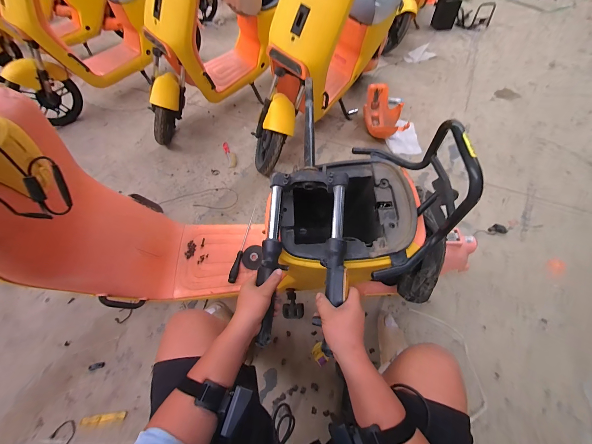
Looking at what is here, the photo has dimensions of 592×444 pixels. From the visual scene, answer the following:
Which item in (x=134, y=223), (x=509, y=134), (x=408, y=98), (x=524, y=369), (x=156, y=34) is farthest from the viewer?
(x=408, y=98)

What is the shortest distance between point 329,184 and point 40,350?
120.9cm

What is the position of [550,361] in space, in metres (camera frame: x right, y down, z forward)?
(0.994, 0.544, 0.997)

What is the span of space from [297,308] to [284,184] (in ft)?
1.808

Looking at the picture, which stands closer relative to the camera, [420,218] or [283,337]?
[420,218]

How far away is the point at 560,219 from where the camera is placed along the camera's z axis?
4.631ft

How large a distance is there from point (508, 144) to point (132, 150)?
2424 millimetres

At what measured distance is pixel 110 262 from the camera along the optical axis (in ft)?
2.325

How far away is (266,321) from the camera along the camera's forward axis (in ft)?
1.681

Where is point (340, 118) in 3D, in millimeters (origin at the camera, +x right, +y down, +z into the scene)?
(316, -739, 1820)

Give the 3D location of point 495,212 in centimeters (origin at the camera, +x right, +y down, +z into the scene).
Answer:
(106.5, -5.1, 136.3)

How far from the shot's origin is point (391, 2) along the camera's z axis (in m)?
1.483

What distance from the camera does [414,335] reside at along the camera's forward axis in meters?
1.015

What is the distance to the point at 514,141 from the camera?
1722mm

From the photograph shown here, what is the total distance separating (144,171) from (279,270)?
1.382 metres

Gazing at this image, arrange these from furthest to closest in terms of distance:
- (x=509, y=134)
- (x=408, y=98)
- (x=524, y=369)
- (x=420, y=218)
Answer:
(x=408, y=98) > (x=509, y=134) > (x=524, y=369) > (x=420, y=218)

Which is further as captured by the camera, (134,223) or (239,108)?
(239,108)

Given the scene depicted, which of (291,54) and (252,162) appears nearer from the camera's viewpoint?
(291,54)

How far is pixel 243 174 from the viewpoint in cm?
151.5

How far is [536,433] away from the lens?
2.837ft

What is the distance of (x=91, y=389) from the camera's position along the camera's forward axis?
2.897 ft

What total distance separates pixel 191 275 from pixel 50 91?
167.8 centimetres

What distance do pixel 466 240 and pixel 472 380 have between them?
0.544m
